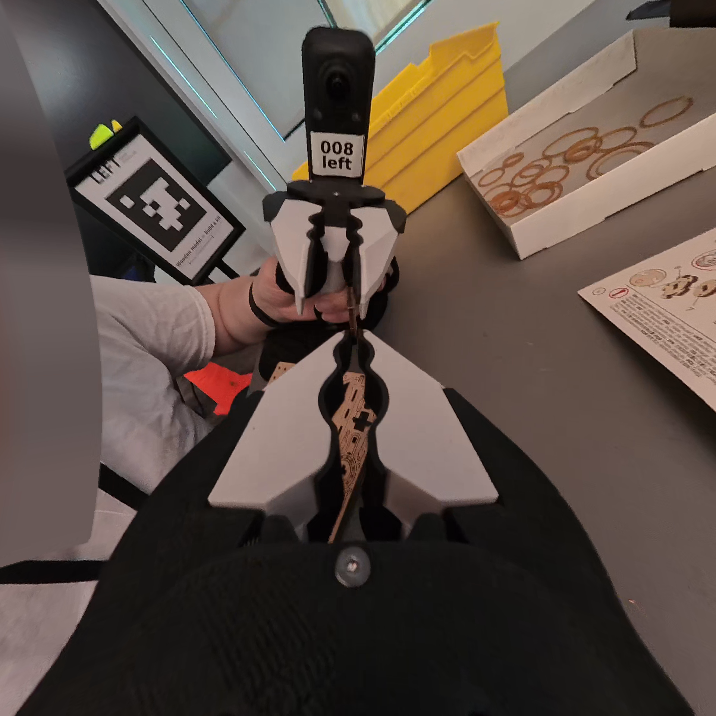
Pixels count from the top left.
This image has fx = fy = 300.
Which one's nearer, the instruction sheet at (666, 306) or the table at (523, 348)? the instruction sheet
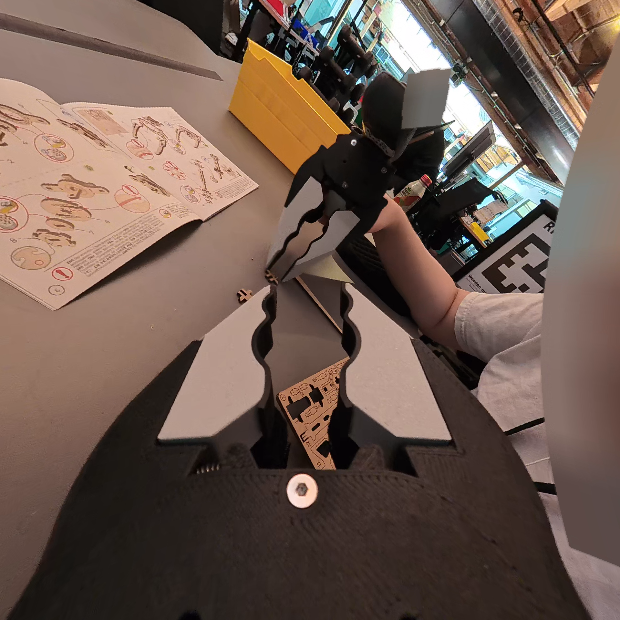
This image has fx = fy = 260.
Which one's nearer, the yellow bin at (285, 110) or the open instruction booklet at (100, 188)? the open instruction booklet
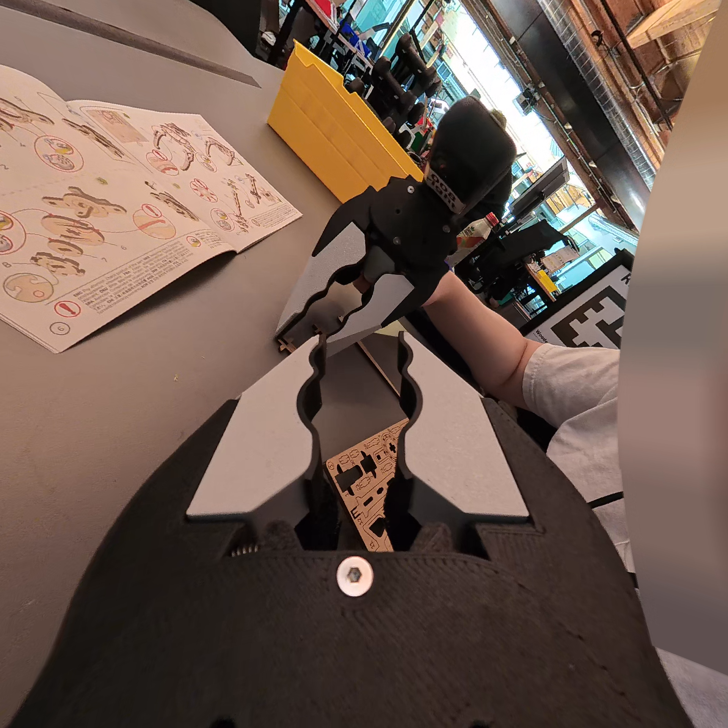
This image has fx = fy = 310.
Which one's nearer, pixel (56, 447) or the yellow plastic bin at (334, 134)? pixel (56, 447)
